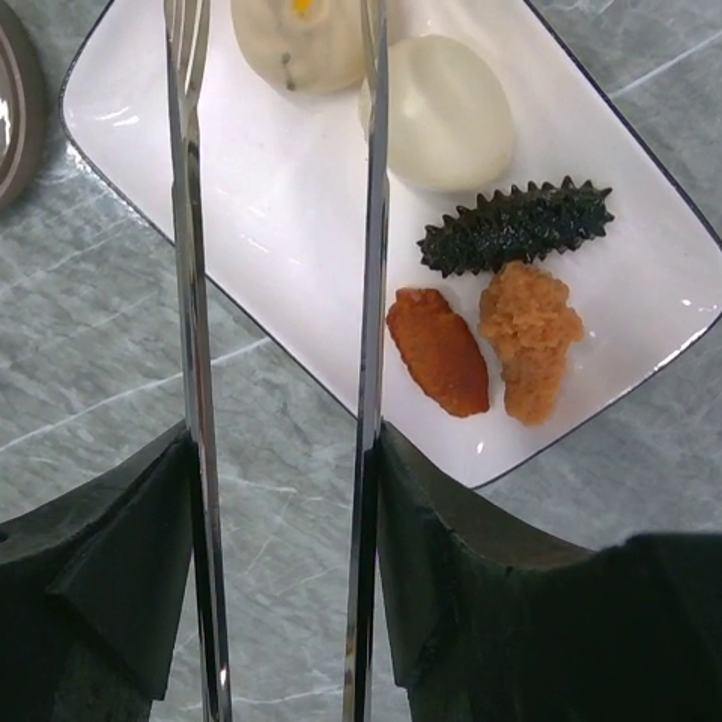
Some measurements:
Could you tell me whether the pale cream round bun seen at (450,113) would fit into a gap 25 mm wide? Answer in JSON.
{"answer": false}
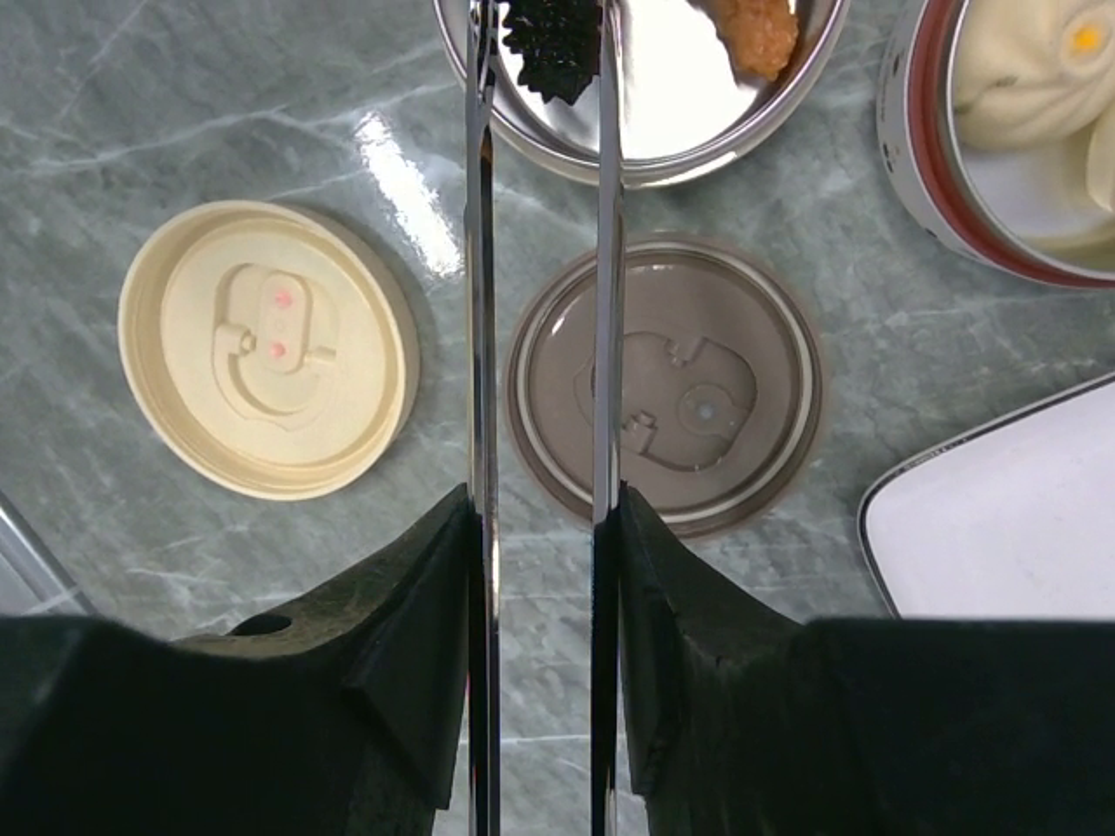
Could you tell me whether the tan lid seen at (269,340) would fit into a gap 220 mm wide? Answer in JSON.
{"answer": true}
